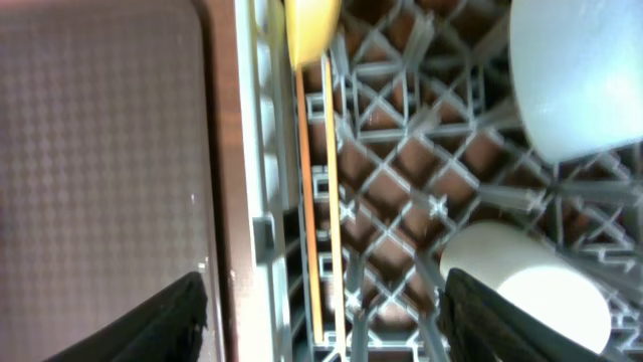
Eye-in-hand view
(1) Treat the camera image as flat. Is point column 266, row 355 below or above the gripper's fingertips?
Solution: Below.
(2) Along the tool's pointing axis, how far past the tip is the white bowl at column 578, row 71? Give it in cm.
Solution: 9.9cm.
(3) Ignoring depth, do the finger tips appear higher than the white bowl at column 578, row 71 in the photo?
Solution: No.
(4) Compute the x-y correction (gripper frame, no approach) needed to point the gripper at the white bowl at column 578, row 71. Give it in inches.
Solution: 5.1in to the right / 2.1in up.
